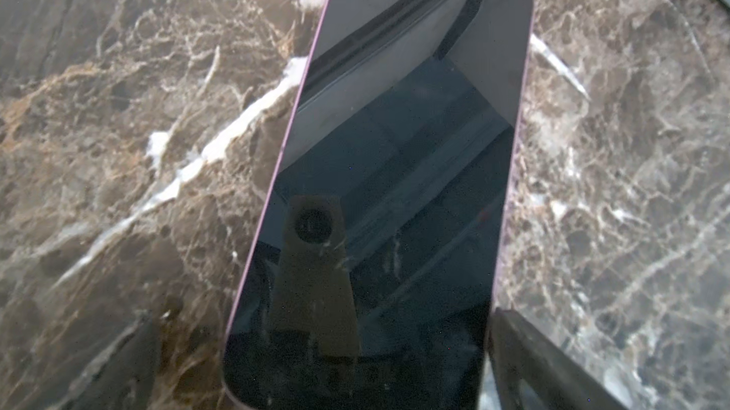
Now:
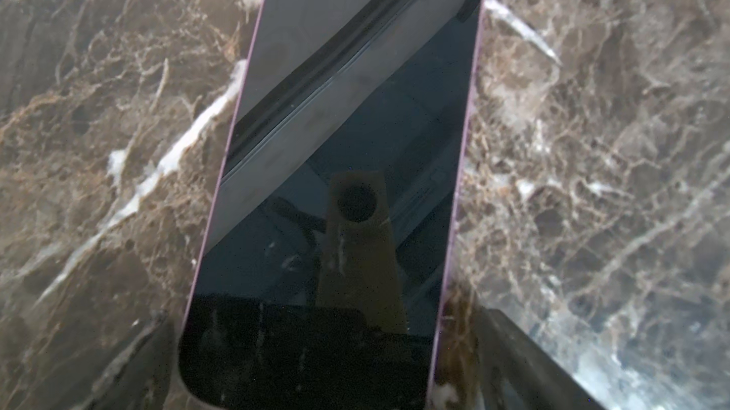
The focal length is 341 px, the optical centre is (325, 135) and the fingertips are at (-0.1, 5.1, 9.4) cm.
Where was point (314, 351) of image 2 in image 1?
[367, 356]
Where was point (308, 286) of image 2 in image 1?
[362, 288]
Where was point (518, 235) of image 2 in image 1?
[551, 252]
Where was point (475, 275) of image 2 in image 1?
[512, 287]
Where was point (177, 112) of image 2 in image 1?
[226, 101]
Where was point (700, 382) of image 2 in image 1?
[707, 401]
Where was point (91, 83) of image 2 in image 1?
[135, 60]
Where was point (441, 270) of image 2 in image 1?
[490, 282]
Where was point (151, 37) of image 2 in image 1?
[204, 23]
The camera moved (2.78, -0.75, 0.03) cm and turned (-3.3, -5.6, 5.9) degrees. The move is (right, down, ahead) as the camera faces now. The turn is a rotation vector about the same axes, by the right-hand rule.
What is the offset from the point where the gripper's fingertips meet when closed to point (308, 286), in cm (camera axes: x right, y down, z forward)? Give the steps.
Match in image 1: (362, 288)
Lens distortion: small
Without the rotation = (362, 288) rotated by (3.3, 5.6, -5.9) degrees = (409, 261)
Shift in x = 409 − 308 = 101 px
Pixels from centre = 409 − 325 = 84 px
Depth = (focal length × move right − pixels from centre × move ahead) ÷ shift = (341 × 2.78 − 84 × 0.03) ÷ 101 = (947.98 − 2.52) ÷ 101 = 945.46 ÷ 101 = 9.4 cm
Right of the camera ≈ -0.5 cm
Down from the camera ≈ 3.9 cm
Offset = (right, down, depth) − fingertips = (-0.5, 3.9, 9.4) − (-0.1, 5.1, 9.4) = (-0.4, -1.2, 0.0) cm
Would closing now pinch that exact spot? maybe
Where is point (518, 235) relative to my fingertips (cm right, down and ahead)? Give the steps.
Match in image 1: (551, 252)
Lens distortion: small
Without the rotation = (551, 252) rotated by (3.3, 5.6, -5.9) degrees = (609, 212)
Shift in x = 609 − 518 = 91 px
Pixels from centre = 609 − 325 = 284 px
Depth = (focal length × move right − pixels from centre × move ahead) ÷ shift = (341 × 2.78 − 284 × 0.03) ÷ 91 = (947.98 − 8.52) ÷ 91 = 939.46 ÷ 91 = 10.3 cm
Right of the camera ≈ 5.8 cm
Down from the camera ≈ 2.8 cm
Offset = (right, down, depth) − fingertips = (5.8, 2.8, 10.3) − (-0.1, 5.1, 9.4) = (5.9, -2.3, 0.9) cm
Would closing now pinch that exact spot? no
